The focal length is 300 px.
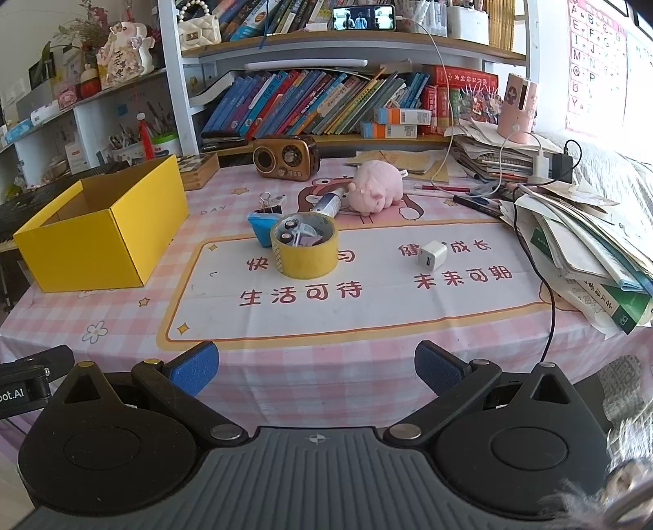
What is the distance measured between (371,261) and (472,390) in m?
0.309

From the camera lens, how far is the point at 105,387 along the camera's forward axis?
63mm

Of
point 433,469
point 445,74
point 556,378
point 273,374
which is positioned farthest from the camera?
point 445,74

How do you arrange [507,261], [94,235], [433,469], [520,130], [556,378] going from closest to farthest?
[433,469] → [556,378] → [94,235] → [507,261] → [520,130]

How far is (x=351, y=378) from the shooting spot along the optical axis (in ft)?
0.877

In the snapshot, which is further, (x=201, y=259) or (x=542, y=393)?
(x=201, y=259)

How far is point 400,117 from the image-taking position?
0.688 m

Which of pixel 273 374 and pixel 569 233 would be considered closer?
pixel 273 374

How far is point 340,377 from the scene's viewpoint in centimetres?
26.7

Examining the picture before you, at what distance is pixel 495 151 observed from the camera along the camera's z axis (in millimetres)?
539

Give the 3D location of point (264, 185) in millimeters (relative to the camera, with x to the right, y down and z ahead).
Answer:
(-104, -175, 600)

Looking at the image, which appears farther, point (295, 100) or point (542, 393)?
point (295, 100)

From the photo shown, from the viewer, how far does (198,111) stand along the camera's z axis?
0.720 metres

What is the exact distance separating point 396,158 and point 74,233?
0.657 metres

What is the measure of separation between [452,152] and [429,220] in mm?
373

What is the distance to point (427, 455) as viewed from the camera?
48 mm

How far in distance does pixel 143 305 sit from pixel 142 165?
29.1 cm

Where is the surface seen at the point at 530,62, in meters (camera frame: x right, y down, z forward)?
(0.575, -0.558, 0.514)

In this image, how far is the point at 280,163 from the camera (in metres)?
0.592

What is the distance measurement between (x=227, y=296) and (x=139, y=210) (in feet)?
0.574

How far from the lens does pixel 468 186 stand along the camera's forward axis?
22.05 inches

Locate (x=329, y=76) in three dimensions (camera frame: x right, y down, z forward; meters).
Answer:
(0.035, -0.508, 0.677)

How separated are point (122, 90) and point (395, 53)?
3.036 ft
